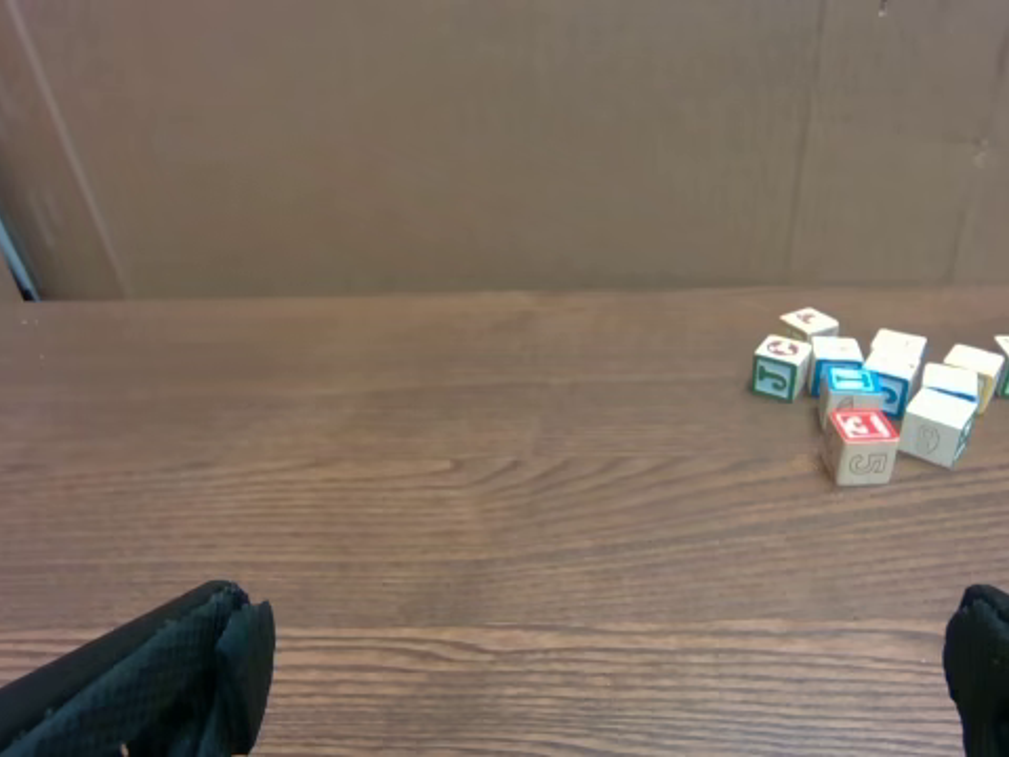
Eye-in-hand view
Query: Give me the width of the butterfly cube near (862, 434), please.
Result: 36 mm.
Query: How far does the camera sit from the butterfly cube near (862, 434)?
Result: 356 mm.
